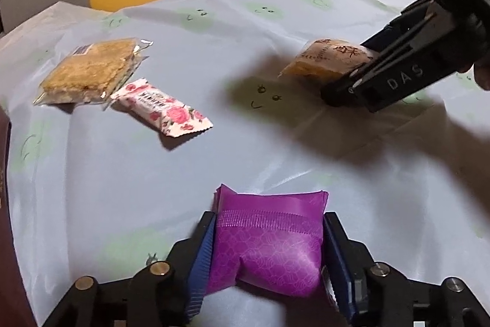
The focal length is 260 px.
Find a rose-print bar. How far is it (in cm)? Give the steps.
Location: (162, 111)
Endpoints: (152, 126), (171, 96)
Span in the image = sqrt((171 - 152)^2 + (126 - 96)^2) = 36 px
Actual span ≈ 2.4 cm
Distance = focal length * actual span / span in the image = 260 * 2.4 / 36 = 17.3 cm
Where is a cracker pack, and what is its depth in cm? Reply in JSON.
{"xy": [93, 72], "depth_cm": 18.8}
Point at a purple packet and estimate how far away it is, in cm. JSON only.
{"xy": [269, 250], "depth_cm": 9.5}
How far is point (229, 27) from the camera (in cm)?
27.4
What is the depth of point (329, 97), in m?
0.19
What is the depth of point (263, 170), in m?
0.15
